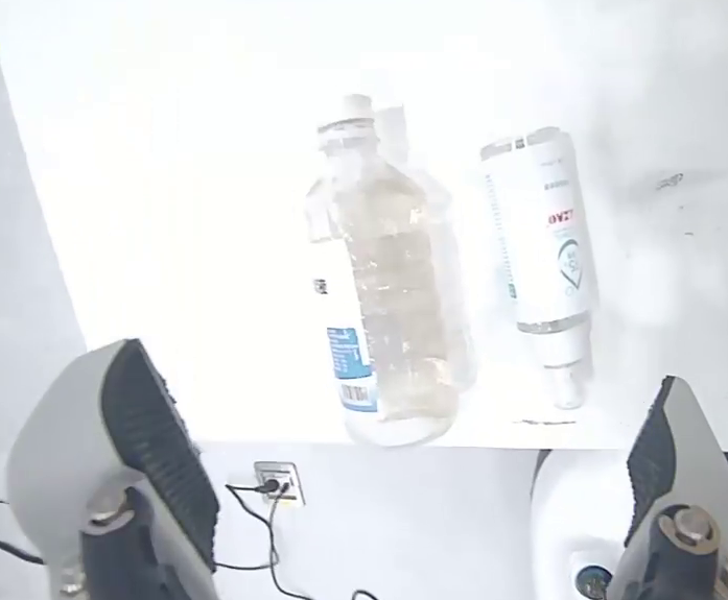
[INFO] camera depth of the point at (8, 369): 147.7 centimeters
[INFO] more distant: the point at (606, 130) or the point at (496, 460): the point at (496, 460)
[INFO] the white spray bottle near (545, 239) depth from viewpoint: 23.3 centimeters
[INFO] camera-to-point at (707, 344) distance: 24.5 centimeters
